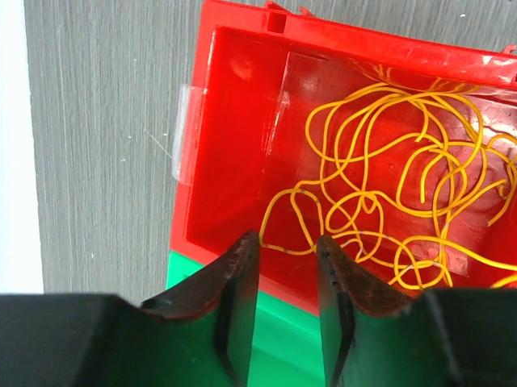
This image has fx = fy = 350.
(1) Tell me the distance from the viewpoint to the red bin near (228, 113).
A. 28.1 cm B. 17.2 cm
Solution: B
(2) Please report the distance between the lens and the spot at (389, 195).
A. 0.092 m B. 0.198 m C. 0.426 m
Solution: B
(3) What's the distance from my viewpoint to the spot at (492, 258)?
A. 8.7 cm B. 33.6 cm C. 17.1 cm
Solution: C
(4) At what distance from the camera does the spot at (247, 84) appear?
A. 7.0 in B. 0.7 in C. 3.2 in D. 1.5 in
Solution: A
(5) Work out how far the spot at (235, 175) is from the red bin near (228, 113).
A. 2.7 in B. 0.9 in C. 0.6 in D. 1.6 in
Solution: D
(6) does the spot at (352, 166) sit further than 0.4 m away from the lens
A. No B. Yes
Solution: A
